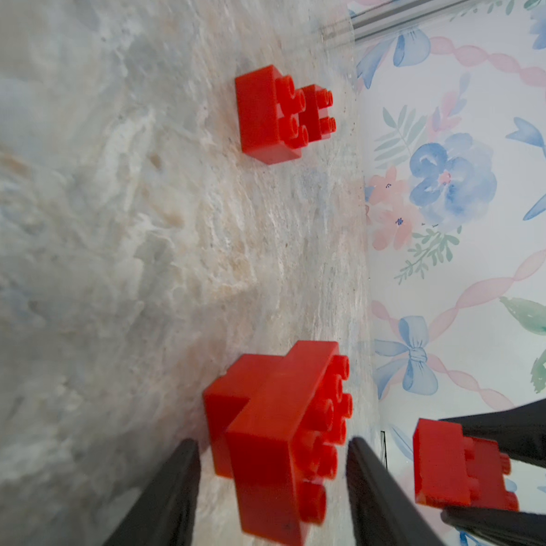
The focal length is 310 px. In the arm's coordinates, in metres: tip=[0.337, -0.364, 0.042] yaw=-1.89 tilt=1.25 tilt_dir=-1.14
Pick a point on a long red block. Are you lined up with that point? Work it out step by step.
Long red block: at (462, 467)
Spot straight below the gripper: (275, 448)
Offset right in the picture: about 0.085 m
Offset up in the picture: about -0.021 m
Picture right, in the arm's axes = (cos(yaw), sin(yaw)) = (cos(-1.89), sin(-1.89)) = (-0.314, -0.949)
Picture up, in the arm's axes = (-sin(yaw), cos(yaw)) = (0.949, -0.314)
Move = offset right * picture right + offset up * picture up = 0.085 * (-0.314, -0.949) + (-0.021) * (0.949, -0.314) = (-0.047, -0.074) m
Target = tip + move = (0.337, -0.364) + (-0.047, -0.074) = (0.290, -0.438) m
Length of the move = sqrt((-0.047)^2 + (-0.074)^2) = 0.088 m
Lined up (within 0.02 m)? 0.088 >= 0.02, so no
